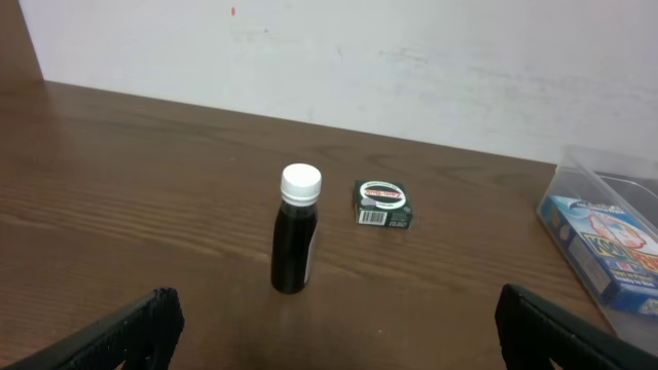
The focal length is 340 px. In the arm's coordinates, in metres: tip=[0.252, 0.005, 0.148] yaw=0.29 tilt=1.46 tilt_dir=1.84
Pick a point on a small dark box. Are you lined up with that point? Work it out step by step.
Small dark box: at (382, 206)
Going straight down, the gripper lands: below the picture
Offset right in the picture ~ 0.082 m
Offset up in the picture ~ 0.248 m
Picture right, in the arm's axes = (cos(yaw), sin(yaw)) = (cos(0.29), sin(0.29)) = (0.958, 0.286)
Picture up, in the arm's axes = (-sin(yaw), cos(yaw)) = (-0.286, 0.958)
Move = offset right * picture right + offset up * picture up = 0.082 * (0.958, 0.286) + 0.248 * (-0.286, 0.958) = (0.008, 0.261) m
New position = tip + move = (0.252, 0.005) + (0.008, 0.261) = (0.260, 0.266) m
Distance to move = sqrt(0.008**2 + 0.261**2) = 0.261 m
Lined up (within 0.02 m)? 0.261 >= 0.02, so no
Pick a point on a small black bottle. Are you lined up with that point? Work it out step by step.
Small black bottle: at (295, 225)
Going straight down, the gripper lands: below the picture
Offset right in the picture ~ -0.013 m
Offset up in the picture ~ 0.138 m
Picture right, in the arm's axes = (cos(yaw), sin(yaw)) = (cos(0.29), sin(0.29)) = (0.958, 0.286)
Picture up, in the arm's axes = (-sin(yaw), cos(yaw)) = (-0.286, 0.958)
Move = offset right * picture right + offset up * picture up = -0.013 * (0.958, 0.286) + 0.138 * (-0.286, 0.958) = (-0.052, 0.128) m
New position = tip + move = (0.252, 0.005) + (-0.052, 0.128) = (0.200, 0.133) m
Distance to move = sqrt((-0.052)**2 + 0.128**2) = 0.138 m
Lined up (within 0.02 m)? 0.138 >= 0.02, so no
